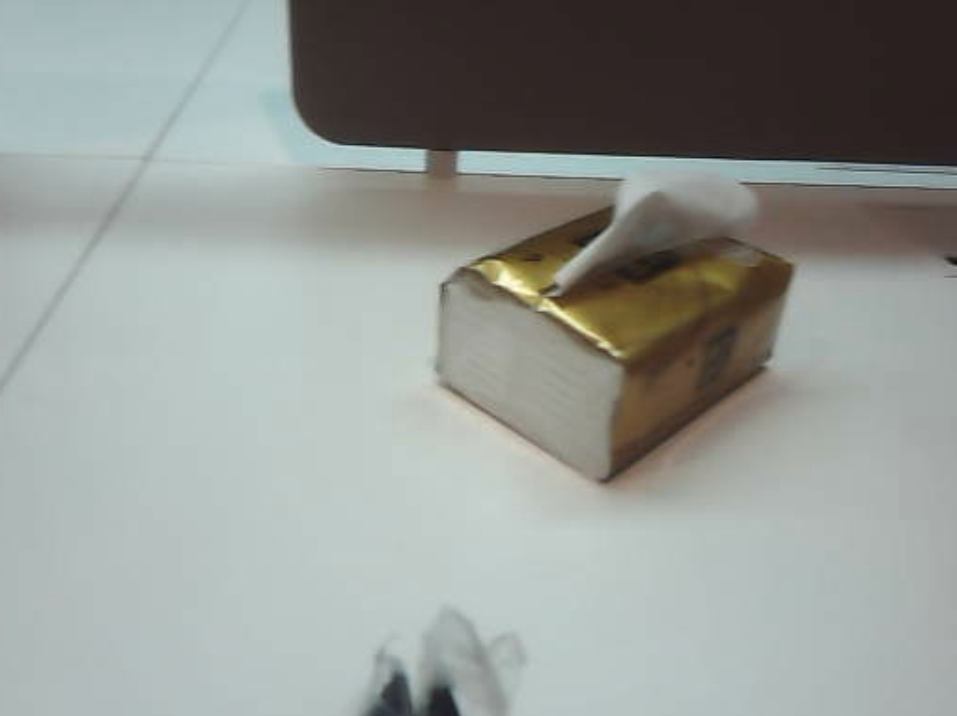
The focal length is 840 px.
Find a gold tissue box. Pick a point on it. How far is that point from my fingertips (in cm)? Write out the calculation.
Where the fingertips would meet: pixel (414, 712), depth ≈ 9.5 cm
Gold tissue box: pixel (596, 370), depth ≈ 31.8 cm
Ahead = object depth - fingertip depth = 31.8 - 9.5 = 22.3 cm
Right of the fingertips ≈ 4.6 cm
Down from the fingertips ≈ -3.9 cm
Total distance = sqrt(ahead^2 + right^2 + down^2) = sqrt(22.3^2 + 4.6^2 + (-3.9)^2) = 23.1 cm
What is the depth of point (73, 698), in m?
0.241
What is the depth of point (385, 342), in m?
0.415
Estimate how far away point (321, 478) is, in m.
0.327
